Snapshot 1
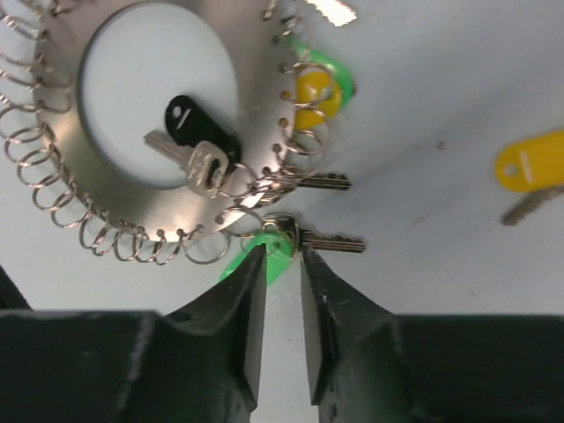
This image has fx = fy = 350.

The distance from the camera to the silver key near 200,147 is 16.7 cm.
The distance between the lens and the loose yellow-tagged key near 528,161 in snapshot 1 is 15.0 cm.
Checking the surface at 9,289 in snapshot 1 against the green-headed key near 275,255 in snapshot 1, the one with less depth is the green-headed key near 275,255 in snapshot 1.
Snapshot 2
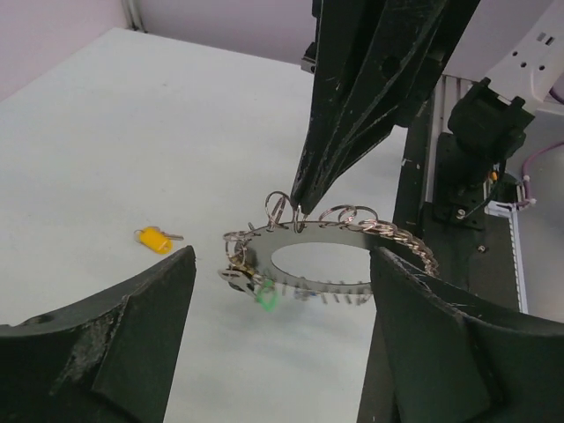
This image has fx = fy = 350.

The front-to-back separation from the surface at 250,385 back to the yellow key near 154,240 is 9.4 cm.
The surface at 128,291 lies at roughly 9.5 cm from the camera.
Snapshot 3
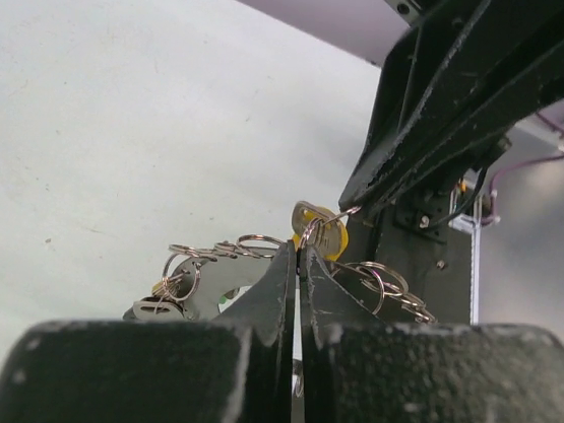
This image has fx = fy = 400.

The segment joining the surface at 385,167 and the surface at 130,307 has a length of 27.4 cm.
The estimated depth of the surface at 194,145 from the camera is 46.3 cm.
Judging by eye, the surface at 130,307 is 34.0 cm from the camera.
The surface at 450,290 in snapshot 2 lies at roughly 9.7 cm from the camera.
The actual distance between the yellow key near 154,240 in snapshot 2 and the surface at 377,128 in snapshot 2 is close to 32.8 cm.
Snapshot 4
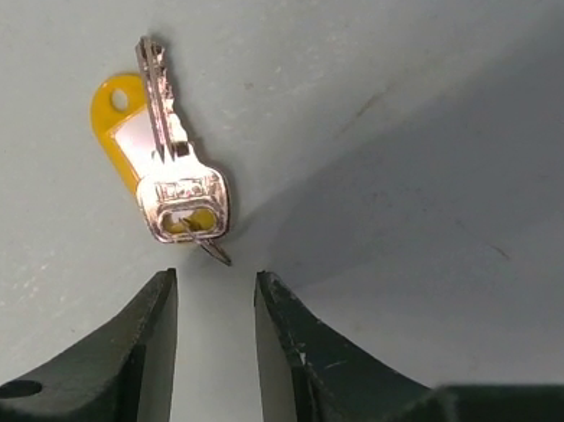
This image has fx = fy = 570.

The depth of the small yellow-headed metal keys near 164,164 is 14.4 cm.
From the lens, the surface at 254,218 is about 14.5 cm away.
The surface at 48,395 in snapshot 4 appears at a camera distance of 6.7 cm.
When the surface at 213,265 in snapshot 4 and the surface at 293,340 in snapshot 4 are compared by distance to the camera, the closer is the surface at 293,340 in snapshot 4.
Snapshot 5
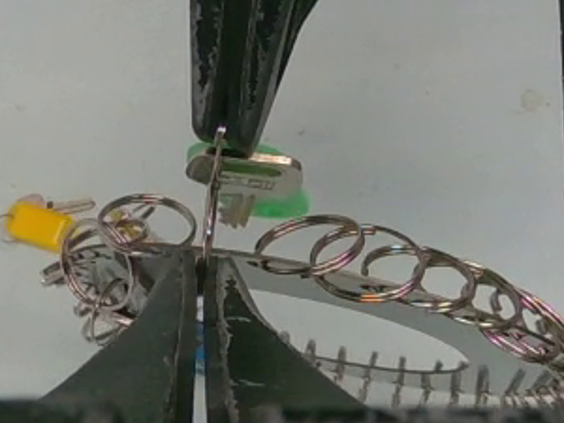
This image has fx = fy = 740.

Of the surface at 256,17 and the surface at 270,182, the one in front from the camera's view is the surface at 256,17.
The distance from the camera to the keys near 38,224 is 42.1 cm.
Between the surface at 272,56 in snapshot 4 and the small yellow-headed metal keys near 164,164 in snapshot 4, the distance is 3.9 cm.
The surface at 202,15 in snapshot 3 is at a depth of 62.5 cm.
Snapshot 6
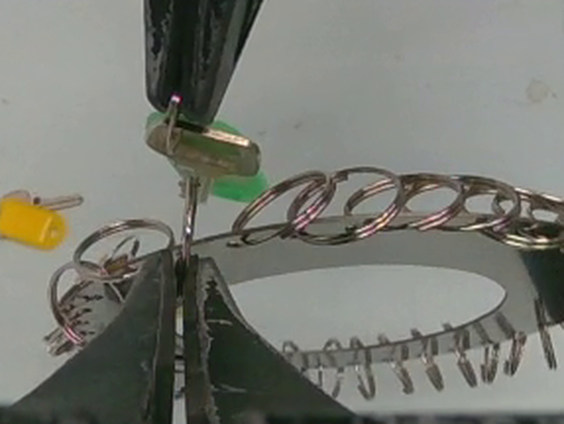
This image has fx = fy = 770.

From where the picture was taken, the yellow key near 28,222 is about 42.3 cm away.
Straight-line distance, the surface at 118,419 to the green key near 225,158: 8.8 cm.
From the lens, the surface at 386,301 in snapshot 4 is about 14.3 cm away.
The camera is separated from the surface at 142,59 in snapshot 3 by 52.8 cm.
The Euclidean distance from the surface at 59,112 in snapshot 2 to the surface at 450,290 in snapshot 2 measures 70.1 cm.
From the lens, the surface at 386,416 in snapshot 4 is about 4.4 cm away.
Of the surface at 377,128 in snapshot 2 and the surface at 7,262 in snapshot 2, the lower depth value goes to the surface at 377,128 in snapshot 2.
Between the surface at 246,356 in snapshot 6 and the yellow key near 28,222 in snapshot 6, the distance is 35.6 cm.
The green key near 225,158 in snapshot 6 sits 15.6 cm from the camera.
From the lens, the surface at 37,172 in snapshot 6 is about 44.4 cm away.
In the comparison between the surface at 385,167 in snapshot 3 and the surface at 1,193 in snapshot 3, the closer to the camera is the surface at 385,167 in snapshot 3.
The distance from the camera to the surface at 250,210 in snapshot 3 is 43.0 cm.
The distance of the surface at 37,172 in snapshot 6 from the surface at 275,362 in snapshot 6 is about 38.1 cm.
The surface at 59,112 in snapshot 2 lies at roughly 60.1 cm from the camera.
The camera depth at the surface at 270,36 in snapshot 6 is 44.2 cm.
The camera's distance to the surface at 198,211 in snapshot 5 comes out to 41.4 cm.
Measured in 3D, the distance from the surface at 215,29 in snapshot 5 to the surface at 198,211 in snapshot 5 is 28.6 cm.
